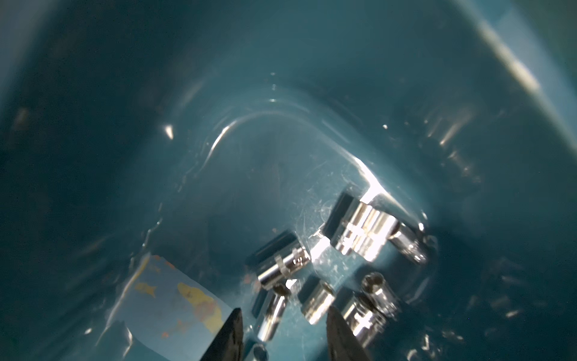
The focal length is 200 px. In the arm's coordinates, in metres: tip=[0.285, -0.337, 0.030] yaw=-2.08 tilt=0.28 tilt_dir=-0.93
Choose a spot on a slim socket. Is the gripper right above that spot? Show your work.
Slim socket: at (272, 312)
Spot straight below the gripper: (283, 282)
Gap right in the image ≈ -0.006 m
Gap up in the image ≈ -0.018 m
Image right, in the arm's axes = (cos(yaw), sin(yaw)) = (cos(-2.08), sin(-2.08)) = (-0.487, -0.873)
Image up, in the arm's axes = (-sin(yaw), cos(yaw)) = (0.873, -0.487)
Move = gap right × image right + gap up × image up = -0.006 × (-0.487, -0.873) + (-0.018) × (0.873, -0.487) = (-0.013, 0.014) m
New position = tip + move = (0.285, -0.337) + (-0.013, 0.014) = (0.272, -0.323) m
Length of the move = √((-0.013)² + 0.014²) = 0.019 m
Lined up (within 0.02 m)? 0.019 < 0.02, so yes
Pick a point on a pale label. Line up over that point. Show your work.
Pale label: at (175, 300)
Spot straight below the gripper: (283, 282)
Gap right in the image ≈ -0.056 m
Gap up in the image ≈ -0.005 m
Image right, in the arm's axes = (cos(yaw), sin(yaw)) = (cos(-2.08), sin(-2.08)) = (-0.487, -0.873)
Image up, in the arm's axes = (-sin(yaw), cos(yaw)) = (0.873, -0.487)
Move = gap right × image right + gap up × image up = -0.056 × (-0.487, -0.873) + (-0.005) × (0.873, -0.487) = (0.023, 0.051) m
New position = tip + move = (0.285, -0.337) + (0.023, 0.051) = (0.308, -0.286) m
Length of the move = √(0.023² + 0.051²) = 0.056 m
Lined up before moving (within 0.02 m)? 0.056 ≥ 0.02, so no
